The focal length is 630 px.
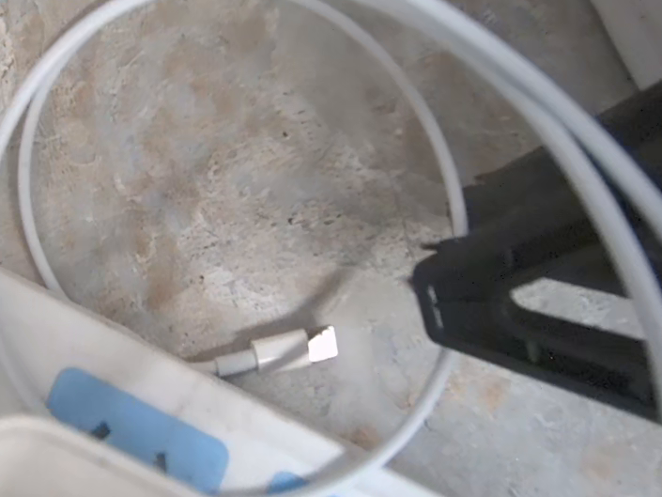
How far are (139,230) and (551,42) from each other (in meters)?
0.117

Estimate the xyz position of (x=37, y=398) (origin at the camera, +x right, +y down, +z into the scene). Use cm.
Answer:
(-5.1, 2.5, 10.3)

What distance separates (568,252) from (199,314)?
0.235 feet

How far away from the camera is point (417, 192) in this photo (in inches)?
6.72

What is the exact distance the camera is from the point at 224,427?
0.384 ft

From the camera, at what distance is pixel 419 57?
17.5 cm

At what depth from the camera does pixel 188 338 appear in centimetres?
14.3

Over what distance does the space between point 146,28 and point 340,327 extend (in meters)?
0.082

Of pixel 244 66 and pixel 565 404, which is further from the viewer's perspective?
pixel 565 404

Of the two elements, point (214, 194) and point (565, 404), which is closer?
point (214, 194)

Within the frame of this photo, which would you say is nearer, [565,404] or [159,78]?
[159,78]

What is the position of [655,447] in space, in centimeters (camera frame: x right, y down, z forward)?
(7.1, 4.4, 18.6)

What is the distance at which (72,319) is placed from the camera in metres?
0.108

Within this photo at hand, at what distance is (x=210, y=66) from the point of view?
15.4 centimetres

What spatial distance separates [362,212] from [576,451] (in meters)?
0.071

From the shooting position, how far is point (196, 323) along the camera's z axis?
14.5cm

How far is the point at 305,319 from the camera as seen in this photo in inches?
6.12

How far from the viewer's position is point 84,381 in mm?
107

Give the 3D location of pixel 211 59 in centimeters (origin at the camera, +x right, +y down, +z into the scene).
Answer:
(-2.9, -4.3, 15.4)

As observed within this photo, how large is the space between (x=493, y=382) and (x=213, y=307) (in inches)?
2.70
